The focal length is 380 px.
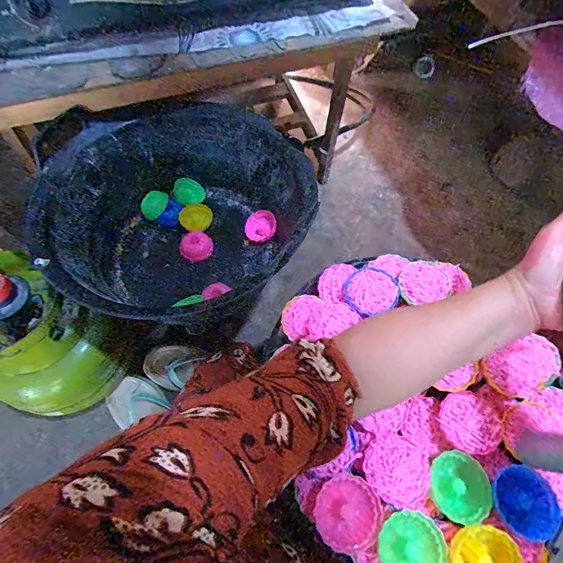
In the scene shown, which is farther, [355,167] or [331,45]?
[355,167]

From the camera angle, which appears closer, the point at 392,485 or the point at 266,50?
the point at 392,485

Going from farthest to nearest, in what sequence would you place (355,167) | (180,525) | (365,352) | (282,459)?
(355,167)
(365,352)
(282,459)
(180,525)

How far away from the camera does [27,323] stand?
627mm

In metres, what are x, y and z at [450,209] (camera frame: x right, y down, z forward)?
(0.481, -0.204, 1.088)

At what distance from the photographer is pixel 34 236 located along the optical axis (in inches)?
28.31

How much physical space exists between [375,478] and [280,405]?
6.70 inches

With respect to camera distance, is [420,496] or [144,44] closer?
[420,496]

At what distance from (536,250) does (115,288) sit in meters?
0.608

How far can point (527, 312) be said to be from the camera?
0.329 m

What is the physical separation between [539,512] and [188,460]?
0.352 meters

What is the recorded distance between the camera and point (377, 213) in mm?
1031

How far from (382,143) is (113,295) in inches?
37.33

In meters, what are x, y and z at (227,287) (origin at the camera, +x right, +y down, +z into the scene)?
(-0.105, 0.012, 0.749)

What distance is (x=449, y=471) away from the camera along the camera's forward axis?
0.392m

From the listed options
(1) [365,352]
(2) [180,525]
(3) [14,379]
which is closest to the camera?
(2) [180,525]

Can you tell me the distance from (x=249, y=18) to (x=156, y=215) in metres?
0.383

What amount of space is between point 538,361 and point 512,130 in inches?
36.41

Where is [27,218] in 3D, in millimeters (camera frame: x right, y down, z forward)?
(-441, -109, 670)

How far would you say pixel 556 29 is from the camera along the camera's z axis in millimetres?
660

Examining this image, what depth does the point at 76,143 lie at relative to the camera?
2.003 feet

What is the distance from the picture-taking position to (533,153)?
41.83 inches

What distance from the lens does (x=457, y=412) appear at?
0.390 m
